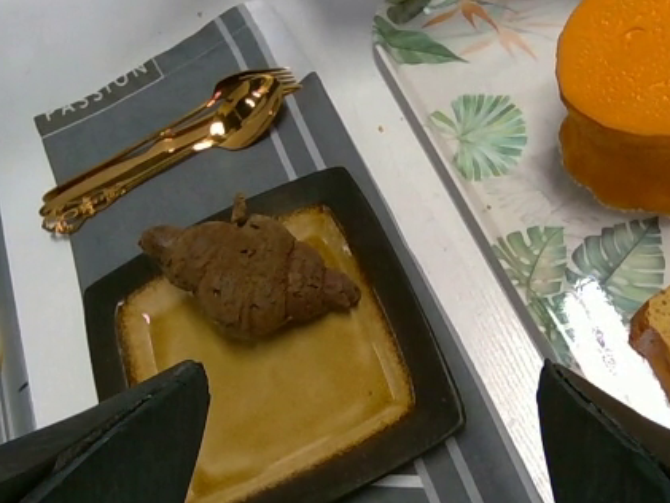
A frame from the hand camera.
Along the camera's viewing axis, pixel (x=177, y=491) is 12.8 cm out.
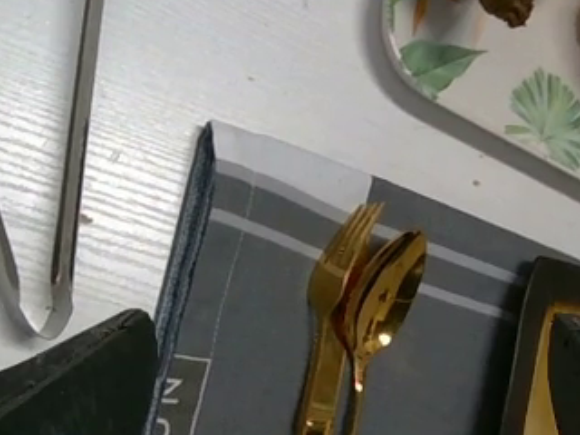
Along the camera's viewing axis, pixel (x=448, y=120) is 39.6 cm out.
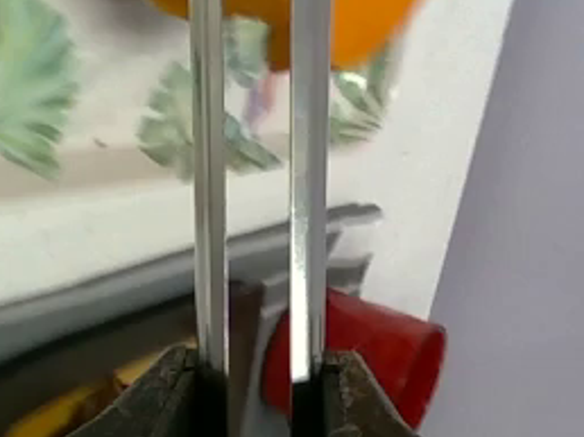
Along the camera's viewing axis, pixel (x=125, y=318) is 34.4 cm out.
